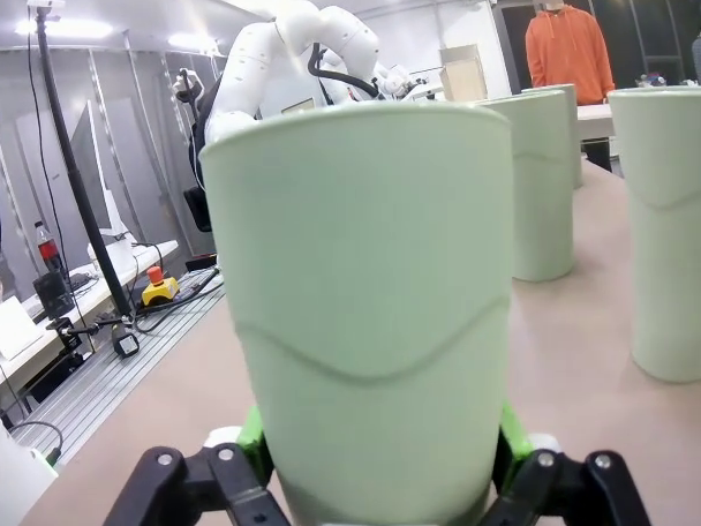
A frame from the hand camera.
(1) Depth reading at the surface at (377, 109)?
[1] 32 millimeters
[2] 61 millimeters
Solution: 2
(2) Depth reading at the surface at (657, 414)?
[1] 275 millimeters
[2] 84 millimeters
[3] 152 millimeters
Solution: 3
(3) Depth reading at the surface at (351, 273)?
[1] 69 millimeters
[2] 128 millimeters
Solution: 1
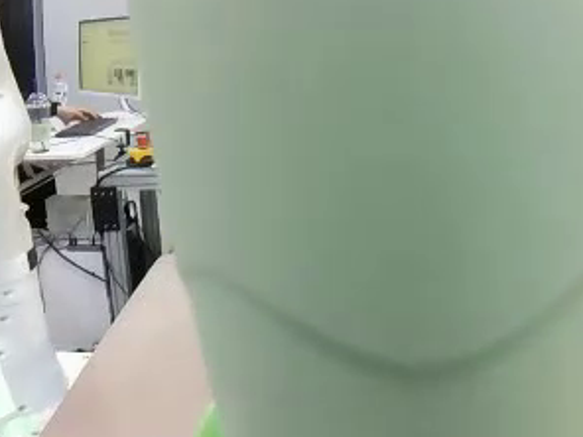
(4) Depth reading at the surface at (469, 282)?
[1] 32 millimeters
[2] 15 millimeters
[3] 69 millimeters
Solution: 3
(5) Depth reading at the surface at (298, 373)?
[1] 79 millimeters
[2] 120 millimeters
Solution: 1
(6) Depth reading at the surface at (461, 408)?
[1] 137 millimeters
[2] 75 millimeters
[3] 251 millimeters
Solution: 2
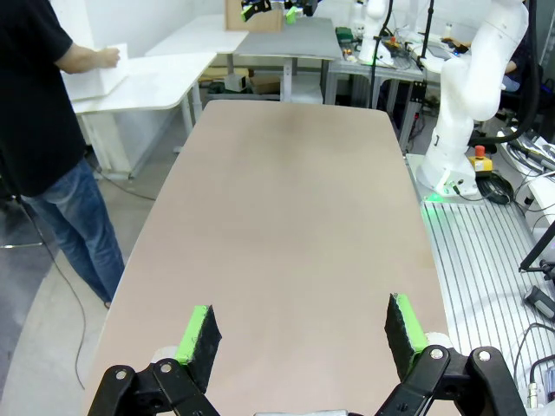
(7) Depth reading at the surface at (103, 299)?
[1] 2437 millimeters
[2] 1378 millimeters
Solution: 2
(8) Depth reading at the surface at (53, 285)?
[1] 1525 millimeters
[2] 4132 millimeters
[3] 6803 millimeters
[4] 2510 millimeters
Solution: 1
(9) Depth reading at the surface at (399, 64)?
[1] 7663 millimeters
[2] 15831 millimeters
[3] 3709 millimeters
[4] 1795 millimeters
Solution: 4
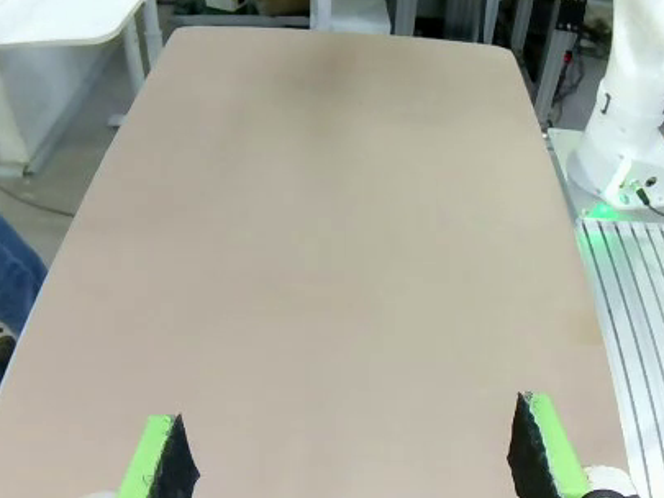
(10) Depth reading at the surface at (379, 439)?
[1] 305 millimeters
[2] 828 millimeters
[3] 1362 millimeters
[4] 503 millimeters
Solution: 4
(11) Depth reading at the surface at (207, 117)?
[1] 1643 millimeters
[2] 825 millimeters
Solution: 2
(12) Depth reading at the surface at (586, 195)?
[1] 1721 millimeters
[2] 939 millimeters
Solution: 2
